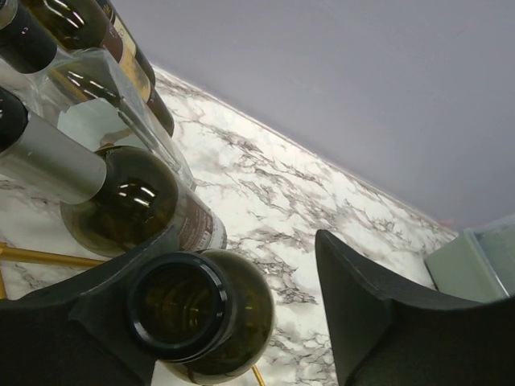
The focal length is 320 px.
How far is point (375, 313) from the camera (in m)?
0.08
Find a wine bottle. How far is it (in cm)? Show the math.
Position in the image: (118, 195)
Endpoints: (79, 243), (122, 146)
Apparent size = √((122 − 79)² + (243 − 146)²) = 106 px
Actual size ≈ 6.1 cm
Distance from the camera = focal length × actual size / apparent size = 320 × 6.1 / 106 = 18.4 cm
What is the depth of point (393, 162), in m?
0.71
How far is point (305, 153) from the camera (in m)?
0.67
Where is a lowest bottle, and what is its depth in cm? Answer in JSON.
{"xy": [77, 23], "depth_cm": 24.4}
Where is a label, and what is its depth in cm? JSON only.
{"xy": [113, 43], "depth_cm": 27.8}
